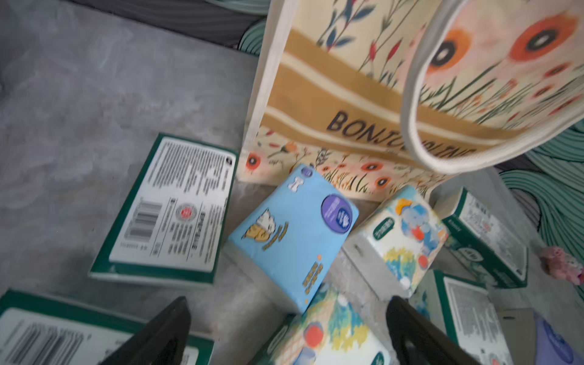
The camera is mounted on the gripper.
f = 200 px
Operator: Which direction, right or left, takes the gripper farther from the green-and-white pack at (163, 240)? Format: JSON
Robot: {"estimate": "right"}
Operator: In the wrist camera's frame, what's the left/right, up/down and forward/back translation from the green-and-white pack at (163, 240) to the light blue pack at (284, 245)? Answer in centimetres. Roughly is fine. Positive means right and up and forward. Format: JSON
Robot: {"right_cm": 10, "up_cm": -1, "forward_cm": 4}
